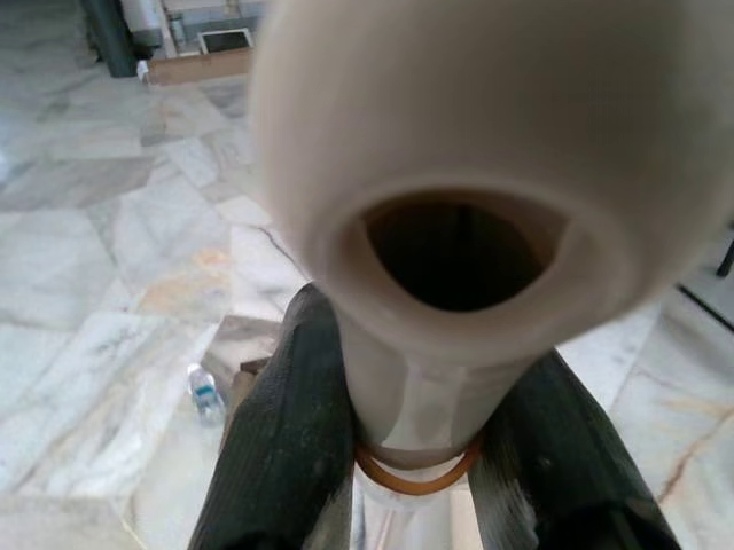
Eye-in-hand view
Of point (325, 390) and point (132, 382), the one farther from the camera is point (132, 382).
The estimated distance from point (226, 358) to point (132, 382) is 186 mm.
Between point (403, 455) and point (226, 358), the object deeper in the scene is point (226, 358).
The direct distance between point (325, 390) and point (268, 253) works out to 1189 mm.
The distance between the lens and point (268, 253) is 1223 mm.
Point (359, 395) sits 63 mm from the camera.
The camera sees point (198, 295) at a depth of 1112 mm.
